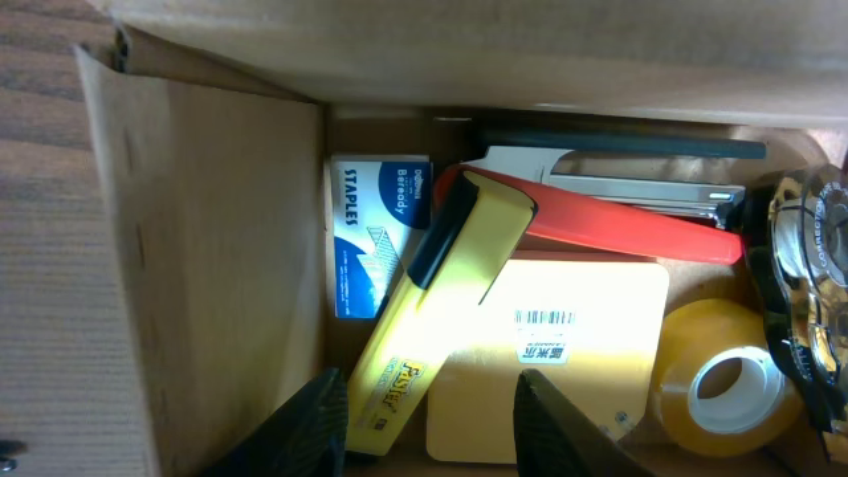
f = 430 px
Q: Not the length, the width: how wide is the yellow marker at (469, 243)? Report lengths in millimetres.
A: ~24 mm
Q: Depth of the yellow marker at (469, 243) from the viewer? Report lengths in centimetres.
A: ~11.0 cm
